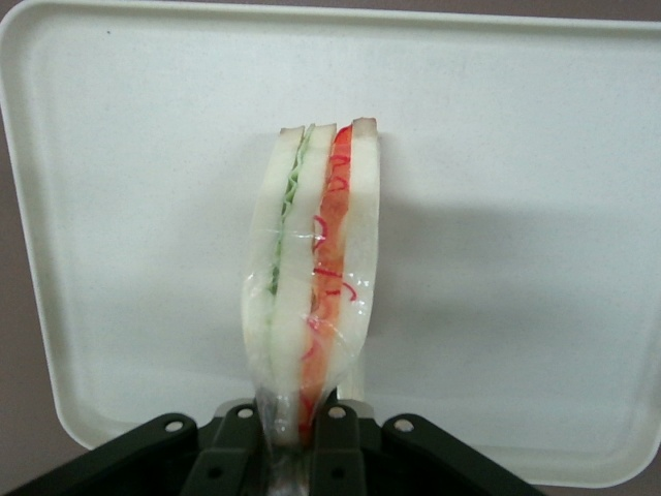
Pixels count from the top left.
Question: Tell me the distance from the viewpoint to the sandwich at column 315, row 279. Use a full sentence.
Answer: The sandwich at column 315, row 279 sits 14.5 cm from the camera.

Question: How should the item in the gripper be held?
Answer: Grip it gently, since it is soft and could be crushed.

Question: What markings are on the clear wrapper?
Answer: Red curved lines

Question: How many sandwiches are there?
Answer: One

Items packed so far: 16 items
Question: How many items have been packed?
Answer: 16 items

Question: how far away is pixel column 129, row 207 from the camera in this shot
Use a full sentence.
Answer: Measured from the camera, pixel column 129, row 207 is 22.6 cm away.

